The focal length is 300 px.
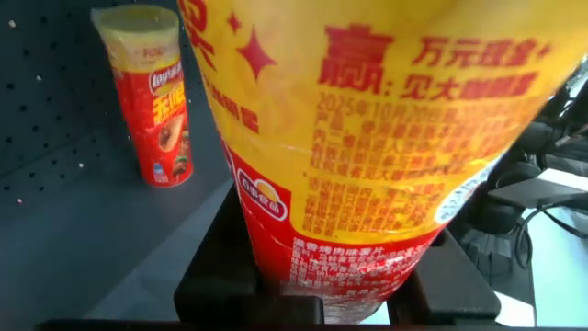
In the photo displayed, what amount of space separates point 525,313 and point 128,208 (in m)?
0.58

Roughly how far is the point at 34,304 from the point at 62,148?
0.17m

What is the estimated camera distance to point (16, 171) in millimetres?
321

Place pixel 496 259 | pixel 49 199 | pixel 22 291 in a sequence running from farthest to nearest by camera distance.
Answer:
pixel 496 259 > pixel 49 199 > pixel 22 291

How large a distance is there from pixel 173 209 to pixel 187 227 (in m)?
0.04

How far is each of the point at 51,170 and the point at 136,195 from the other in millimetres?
96

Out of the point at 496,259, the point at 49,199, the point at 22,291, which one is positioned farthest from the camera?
the point at 496,259

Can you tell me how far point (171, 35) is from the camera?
0.29 metres

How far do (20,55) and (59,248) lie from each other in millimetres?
195

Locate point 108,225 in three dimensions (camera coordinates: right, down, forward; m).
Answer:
(-0.216, 0.062, 0.350)

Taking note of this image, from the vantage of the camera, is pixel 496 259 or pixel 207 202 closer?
pixel 207 202

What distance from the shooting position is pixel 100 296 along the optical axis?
0.29m

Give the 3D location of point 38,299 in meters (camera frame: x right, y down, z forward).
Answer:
(-0.241, 0.119, 0.282)

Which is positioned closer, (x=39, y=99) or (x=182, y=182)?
(x=39, y=99)

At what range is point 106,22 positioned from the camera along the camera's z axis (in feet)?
0.88

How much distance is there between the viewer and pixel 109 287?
0.30m

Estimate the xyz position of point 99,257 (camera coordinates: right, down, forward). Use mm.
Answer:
(-209, 91, 322)

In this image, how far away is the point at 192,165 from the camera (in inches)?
17.69

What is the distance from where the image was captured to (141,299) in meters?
0.30

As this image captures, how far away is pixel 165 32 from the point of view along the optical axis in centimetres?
28.5

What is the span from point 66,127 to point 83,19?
0.12 metres

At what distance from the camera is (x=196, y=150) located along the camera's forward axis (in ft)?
1.56

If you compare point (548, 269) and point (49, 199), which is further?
point (548, 269)
